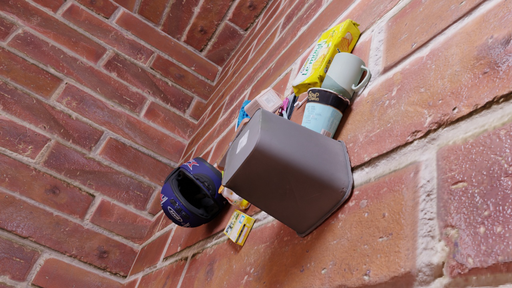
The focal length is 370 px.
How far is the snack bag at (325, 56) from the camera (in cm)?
110.8
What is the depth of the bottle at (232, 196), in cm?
119.1
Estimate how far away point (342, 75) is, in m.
0.887
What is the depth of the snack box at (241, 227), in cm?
113.9
